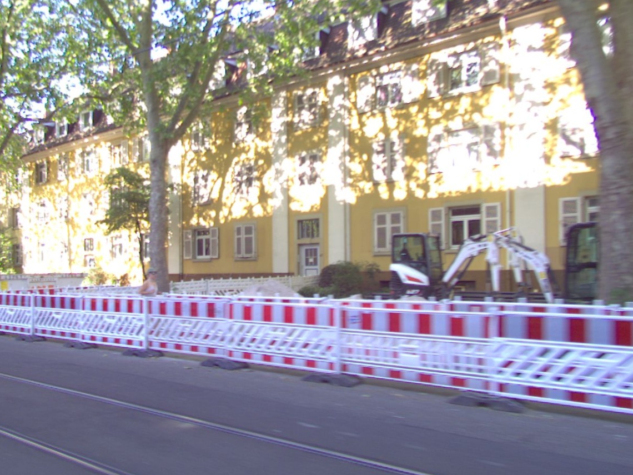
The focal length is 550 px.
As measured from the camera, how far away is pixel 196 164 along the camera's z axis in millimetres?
29911

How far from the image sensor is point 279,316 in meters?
8.32

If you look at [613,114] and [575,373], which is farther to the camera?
[613,114]

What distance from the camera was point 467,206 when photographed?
22259 millimetres

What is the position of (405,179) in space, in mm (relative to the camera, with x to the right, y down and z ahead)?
(3501, -2266, 23402)

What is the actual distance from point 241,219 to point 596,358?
21751 mm

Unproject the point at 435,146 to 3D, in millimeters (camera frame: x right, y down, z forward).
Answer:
(4479, -3416, 22773)

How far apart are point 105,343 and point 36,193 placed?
3330 cm

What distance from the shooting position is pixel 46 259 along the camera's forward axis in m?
37.7

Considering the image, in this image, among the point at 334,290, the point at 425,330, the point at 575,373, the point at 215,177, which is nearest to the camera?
the point at 425,330

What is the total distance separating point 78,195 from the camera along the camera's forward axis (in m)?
35.9

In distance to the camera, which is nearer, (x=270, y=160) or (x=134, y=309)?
(x=134, y=309)

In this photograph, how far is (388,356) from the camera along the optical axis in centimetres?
877

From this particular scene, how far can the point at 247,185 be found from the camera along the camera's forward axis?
2792 centimetres

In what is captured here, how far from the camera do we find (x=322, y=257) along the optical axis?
25166mm

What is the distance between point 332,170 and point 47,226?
947 inches

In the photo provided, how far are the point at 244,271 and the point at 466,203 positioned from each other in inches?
439

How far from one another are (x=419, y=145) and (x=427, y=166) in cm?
91

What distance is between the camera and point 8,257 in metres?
41.8

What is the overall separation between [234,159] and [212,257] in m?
5.11

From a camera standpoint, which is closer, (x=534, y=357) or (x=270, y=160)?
(x=534, y=357)

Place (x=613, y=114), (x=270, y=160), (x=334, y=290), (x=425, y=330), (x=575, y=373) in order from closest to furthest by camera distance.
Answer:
(x=425, y=330) < (x=575, y=373) < (x=613, y=114) < (x=334, y=290) < (x=270, y=160)

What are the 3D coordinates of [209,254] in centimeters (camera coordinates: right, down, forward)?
(-569, 84, 2887)
